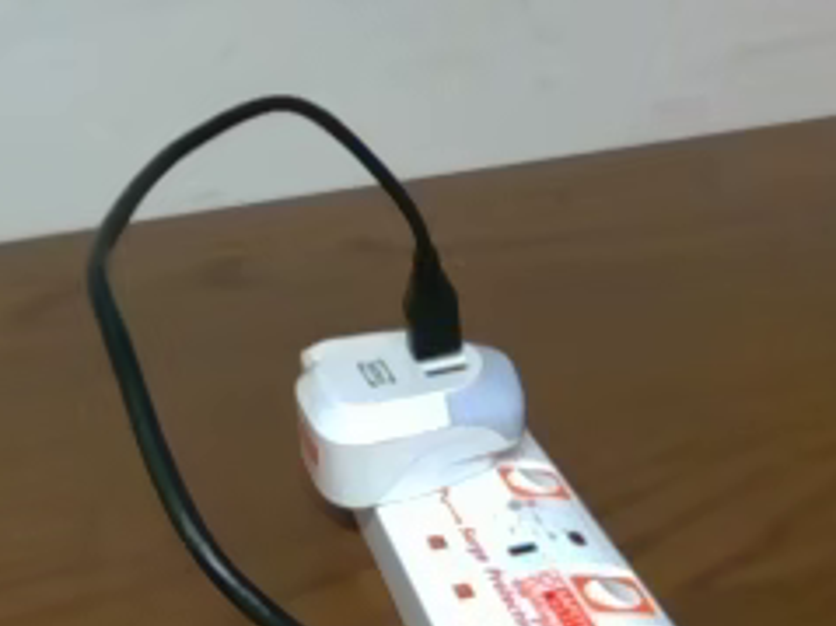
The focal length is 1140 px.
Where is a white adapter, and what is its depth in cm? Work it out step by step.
Location: (411, 421)
Edge pixels: (303, 432), (519, 389)
Apparent size = sqrt((519 - 303)^2 + (432 - 389)^2) = 220 px
Physical size ≈ 6.8 cm
Distance from the camera = focal length * physical size / apparent size = 1140 * 6.8 / 220 = 35.2 cm
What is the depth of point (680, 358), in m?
0.459
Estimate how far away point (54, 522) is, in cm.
39.8
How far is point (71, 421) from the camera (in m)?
0.453
